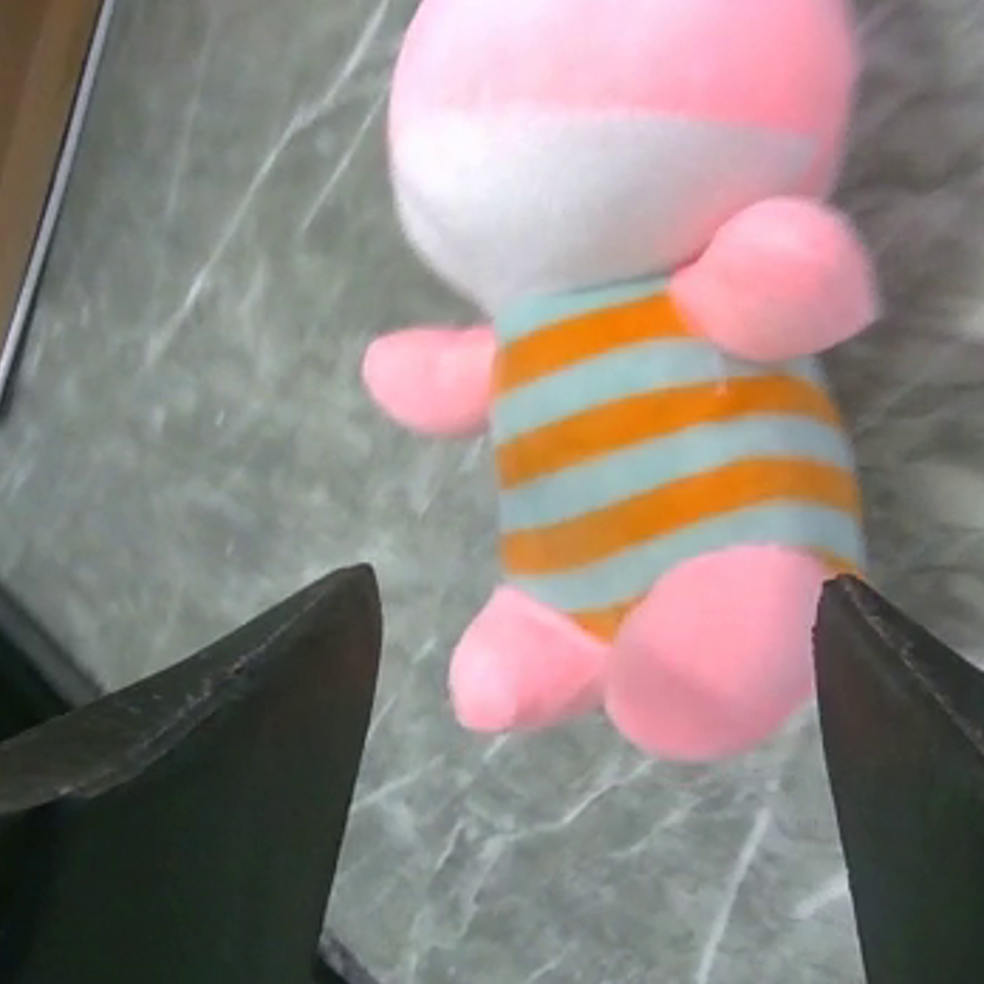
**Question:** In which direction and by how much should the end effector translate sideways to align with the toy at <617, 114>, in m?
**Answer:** 0.003 meters right

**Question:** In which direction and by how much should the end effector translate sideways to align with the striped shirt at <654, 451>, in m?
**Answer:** 0.010 meters right

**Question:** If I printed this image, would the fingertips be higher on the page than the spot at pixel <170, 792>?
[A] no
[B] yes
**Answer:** B

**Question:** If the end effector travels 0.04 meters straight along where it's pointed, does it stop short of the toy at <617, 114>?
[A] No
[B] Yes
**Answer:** B

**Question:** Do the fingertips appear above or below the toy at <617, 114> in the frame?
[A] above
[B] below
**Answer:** B

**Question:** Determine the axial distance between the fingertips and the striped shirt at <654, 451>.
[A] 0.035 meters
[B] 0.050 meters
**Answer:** B

